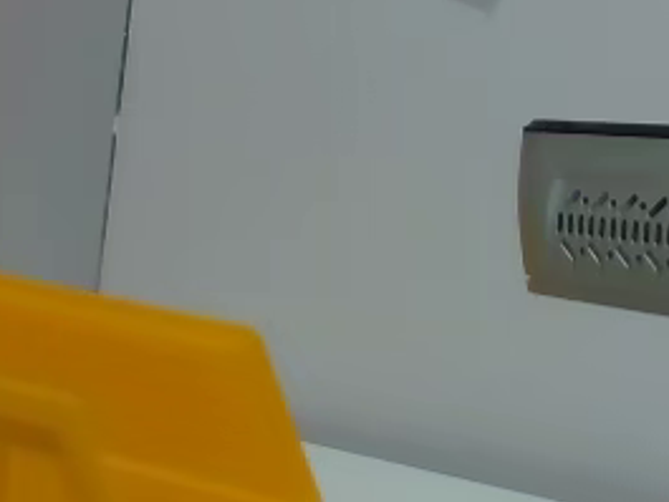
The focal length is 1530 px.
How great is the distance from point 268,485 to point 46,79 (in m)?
0.335

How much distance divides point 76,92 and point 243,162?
0.105 m

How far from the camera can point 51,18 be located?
80.9 cm

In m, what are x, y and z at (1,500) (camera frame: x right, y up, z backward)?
(-0.099, -0.075, -0.451)

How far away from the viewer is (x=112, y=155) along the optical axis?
0.910m

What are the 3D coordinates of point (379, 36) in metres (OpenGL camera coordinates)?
(0.025, 0.119, -0.858)

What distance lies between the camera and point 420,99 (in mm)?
857

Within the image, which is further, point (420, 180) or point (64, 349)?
point (420, 180)

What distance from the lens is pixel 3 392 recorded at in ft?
1.446

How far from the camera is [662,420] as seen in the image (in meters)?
0.844

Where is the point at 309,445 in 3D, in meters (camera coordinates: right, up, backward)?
(-0.014, -0.110, -0.864)

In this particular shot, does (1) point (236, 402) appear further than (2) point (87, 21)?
No

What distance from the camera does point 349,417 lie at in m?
0.892

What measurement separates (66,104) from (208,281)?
0.451 ft

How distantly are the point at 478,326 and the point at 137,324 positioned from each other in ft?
1.090

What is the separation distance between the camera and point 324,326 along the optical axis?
34.97 inches

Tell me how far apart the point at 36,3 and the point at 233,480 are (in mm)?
332

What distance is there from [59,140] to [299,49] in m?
0.145

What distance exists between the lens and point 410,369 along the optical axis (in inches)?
34.57

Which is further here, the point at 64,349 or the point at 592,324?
the point at 592,324

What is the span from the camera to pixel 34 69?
2.625ft
